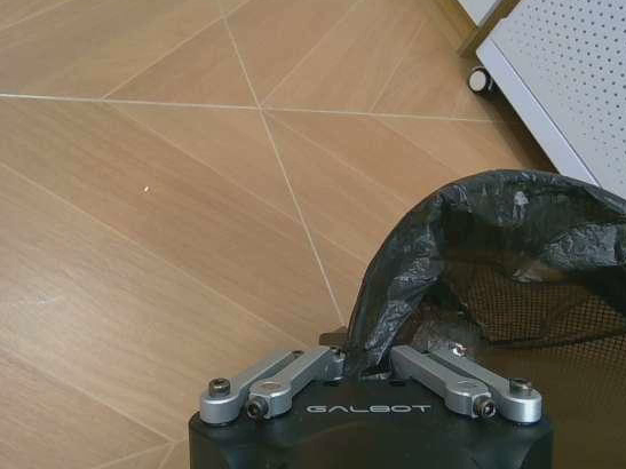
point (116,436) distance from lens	371 mm.
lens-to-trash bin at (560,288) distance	238 mm.
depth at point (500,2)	885 mm.
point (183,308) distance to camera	448 mm.
